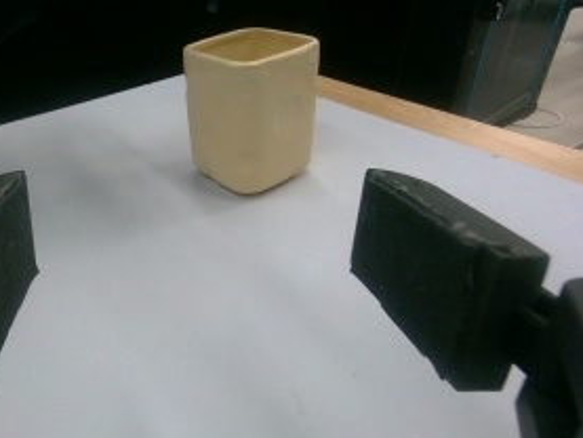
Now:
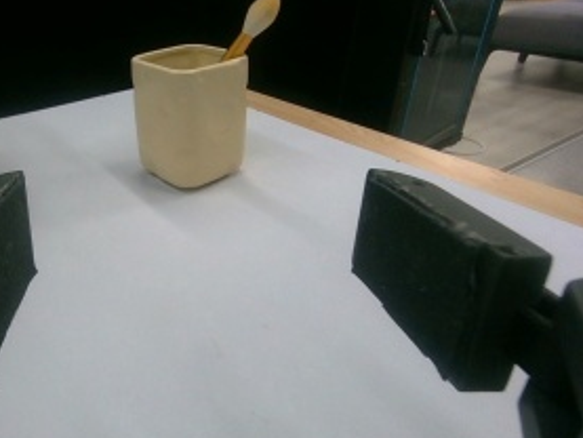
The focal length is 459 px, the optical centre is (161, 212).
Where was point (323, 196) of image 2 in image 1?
hidden
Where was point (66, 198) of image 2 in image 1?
[113, 206]
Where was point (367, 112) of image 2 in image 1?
[429, 86]
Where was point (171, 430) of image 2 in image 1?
out of view
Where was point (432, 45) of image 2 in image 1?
[504, 6]
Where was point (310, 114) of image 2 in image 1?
[379, 98]
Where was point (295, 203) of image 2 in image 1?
hidden
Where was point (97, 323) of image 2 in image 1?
[155, 364]
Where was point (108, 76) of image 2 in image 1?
[151, 59]
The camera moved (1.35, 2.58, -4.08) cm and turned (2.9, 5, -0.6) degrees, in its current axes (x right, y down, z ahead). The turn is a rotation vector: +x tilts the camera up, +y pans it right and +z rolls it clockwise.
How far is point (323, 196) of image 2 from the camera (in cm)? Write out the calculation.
Same point in image 1: hidden, so can't triangulate
Estimated depth ≈ 40.1 cm
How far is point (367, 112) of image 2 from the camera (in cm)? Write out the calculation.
Same point in image 1: (429, 86)
Lens distortion: small
Without the rotation = (429, 86) rotated by (-2.9, -5, 0.6) degrees = (376, 118)
Parallax in x = 376 − 367 = 9 px, too small to triangulate
Estimated depth ≈ 153.3 cm
